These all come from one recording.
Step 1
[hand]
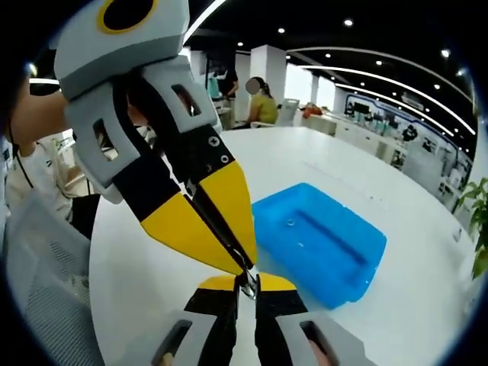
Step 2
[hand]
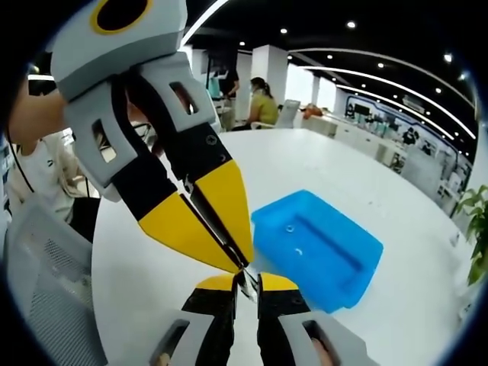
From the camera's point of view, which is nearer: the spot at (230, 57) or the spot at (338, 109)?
spot at (230, 57)
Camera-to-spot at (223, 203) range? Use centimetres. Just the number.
6.5
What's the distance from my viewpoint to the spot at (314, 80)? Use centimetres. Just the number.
394.0
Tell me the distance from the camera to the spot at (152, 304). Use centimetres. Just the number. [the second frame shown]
13.3
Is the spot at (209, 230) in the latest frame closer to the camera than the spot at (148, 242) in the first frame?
yes
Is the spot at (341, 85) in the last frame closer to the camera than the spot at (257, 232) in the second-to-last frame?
no
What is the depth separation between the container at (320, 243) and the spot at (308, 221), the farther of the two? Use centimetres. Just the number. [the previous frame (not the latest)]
3.6
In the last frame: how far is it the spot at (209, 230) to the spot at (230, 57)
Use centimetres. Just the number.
187.2
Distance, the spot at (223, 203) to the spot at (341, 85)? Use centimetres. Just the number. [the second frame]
662.5
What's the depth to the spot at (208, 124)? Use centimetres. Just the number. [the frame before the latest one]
6.7
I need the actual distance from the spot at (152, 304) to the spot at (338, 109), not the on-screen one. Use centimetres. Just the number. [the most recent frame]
626.9
